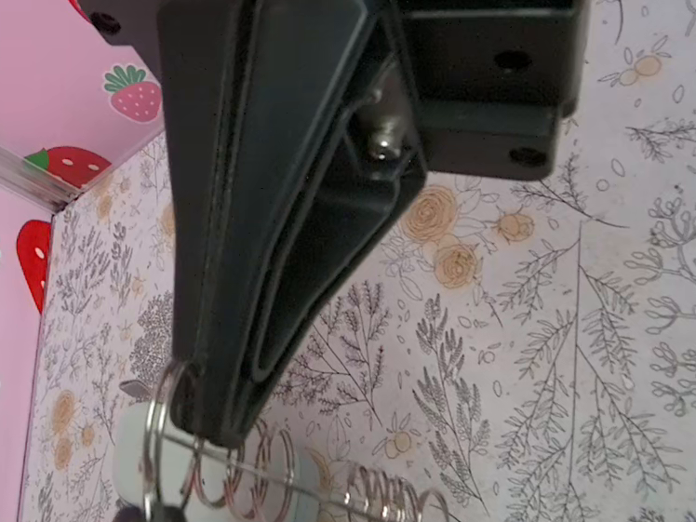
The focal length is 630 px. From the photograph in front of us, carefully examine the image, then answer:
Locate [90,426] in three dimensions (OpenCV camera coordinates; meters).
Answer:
(-0.242, 0.149, 0.569)

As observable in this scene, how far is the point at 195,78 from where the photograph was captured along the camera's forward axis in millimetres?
115

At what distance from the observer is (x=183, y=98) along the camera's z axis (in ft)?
0.380

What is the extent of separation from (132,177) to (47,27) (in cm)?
18.3

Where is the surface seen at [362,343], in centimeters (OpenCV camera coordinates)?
(0.3, 5.0, 44.4)

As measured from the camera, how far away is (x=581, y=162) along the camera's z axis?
1.339ft

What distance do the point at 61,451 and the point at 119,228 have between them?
22.2 centimetres

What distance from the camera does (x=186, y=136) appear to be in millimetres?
115

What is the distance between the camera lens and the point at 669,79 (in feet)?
1.309

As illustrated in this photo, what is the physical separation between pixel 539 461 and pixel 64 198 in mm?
650

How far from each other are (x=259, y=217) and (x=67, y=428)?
570 millimetres

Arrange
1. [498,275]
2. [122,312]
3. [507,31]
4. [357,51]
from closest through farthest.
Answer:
[357,51] → [507,31] → [498,275] → [122,312]

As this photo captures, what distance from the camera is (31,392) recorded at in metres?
0.667

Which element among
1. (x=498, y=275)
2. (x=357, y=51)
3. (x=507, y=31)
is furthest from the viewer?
(x=498, y=275)

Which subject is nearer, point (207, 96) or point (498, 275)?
point (207, 96)

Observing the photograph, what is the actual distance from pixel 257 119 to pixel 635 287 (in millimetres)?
304

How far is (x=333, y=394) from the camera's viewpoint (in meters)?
0.443

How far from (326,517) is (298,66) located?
35.3 centimetres

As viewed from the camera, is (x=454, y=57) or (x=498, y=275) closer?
(x=454, y=57)

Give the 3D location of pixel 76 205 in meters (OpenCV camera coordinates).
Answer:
(-0.339, -0.061, 0.729)

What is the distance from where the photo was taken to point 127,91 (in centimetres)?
69.1

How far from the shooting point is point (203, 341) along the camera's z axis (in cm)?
11.4
